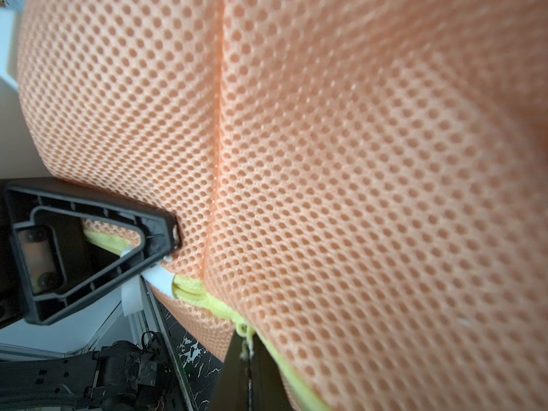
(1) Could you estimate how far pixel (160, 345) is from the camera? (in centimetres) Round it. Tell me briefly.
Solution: Pixel (160, 345) has a depth from the camera of 48 cm.
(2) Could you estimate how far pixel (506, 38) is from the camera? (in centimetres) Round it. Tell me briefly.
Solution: Pixel (506, 38) has a depth from the camera of 6 cm.
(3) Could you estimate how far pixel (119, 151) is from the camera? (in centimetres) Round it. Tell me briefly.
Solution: Pixel (119, 151) has a depth from the camera of 8 cm.
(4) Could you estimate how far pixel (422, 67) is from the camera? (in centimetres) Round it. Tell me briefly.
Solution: Pixel (422, 67) has a depth from the camera of 6 cm.
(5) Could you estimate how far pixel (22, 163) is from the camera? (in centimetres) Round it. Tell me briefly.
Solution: Pixel (22, 163) has a depth from the camera of 10 cm.
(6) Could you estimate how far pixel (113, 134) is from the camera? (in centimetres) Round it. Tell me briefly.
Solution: Pixel (113, 134) has a depth from the camera of 8 cm.
